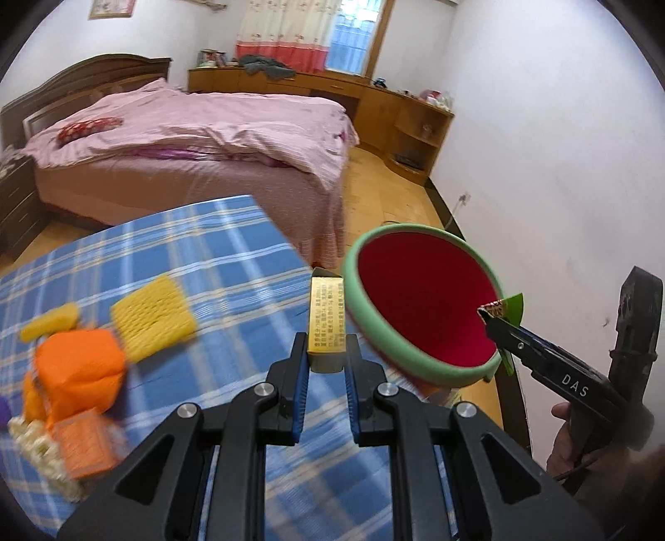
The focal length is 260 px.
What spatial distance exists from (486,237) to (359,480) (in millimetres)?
1425

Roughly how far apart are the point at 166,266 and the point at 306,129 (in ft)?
2.734

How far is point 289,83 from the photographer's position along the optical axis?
7.613 ft

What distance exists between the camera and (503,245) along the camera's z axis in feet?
3.520

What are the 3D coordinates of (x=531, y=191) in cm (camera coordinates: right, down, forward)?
(96.0, -39.7, 88.6)

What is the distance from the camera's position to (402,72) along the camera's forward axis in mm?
2338

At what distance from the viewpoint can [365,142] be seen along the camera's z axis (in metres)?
2.680

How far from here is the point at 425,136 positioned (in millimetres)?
2139

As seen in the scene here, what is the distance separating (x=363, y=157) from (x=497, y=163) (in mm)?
1626

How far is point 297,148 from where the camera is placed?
0.696 m

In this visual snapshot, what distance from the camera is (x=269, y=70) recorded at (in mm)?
2206

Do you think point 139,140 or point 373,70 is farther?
point 373,70

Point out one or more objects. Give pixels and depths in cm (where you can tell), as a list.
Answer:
- bin [353, 287]: 25.8 cm
- pink bed [216, 137]: 70.1 cm
- orange bag [79, 371]
- blue plaid table [200, 254]: 28.0 cm
- small orange box [85, 450]
- yellow foam net [154, 318]

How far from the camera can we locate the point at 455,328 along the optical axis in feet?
1.300

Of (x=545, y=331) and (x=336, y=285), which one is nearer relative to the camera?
(x=336, y=285)

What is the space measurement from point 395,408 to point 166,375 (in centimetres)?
19.5

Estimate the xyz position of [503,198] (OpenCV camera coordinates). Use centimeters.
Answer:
(93.8, -41.6, 110.6)

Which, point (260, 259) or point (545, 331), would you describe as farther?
point (545, 331)
